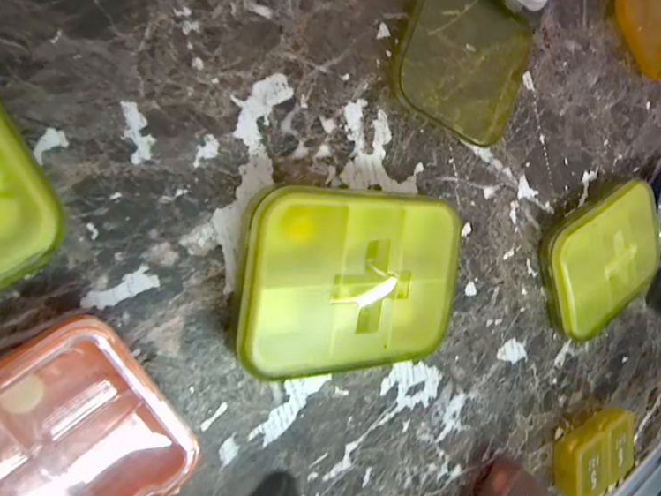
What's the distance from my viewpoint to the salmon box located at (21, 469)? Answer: 21.7 centimeters
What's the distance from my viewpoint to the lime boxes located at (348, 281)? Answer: 25.0 centimeters
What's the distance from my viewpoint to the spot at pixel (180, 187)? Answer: 23.6 centimeters
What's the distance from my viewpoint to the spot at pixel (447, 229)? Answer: 27.3 centimeters
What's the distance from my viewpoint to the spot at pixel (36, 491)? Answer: 22.0 centimeters
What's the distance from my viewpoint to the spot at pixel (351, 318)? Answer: 25.4 centimeters
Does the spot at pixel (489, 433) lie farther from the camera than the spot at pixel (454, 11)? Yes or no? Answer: Yes
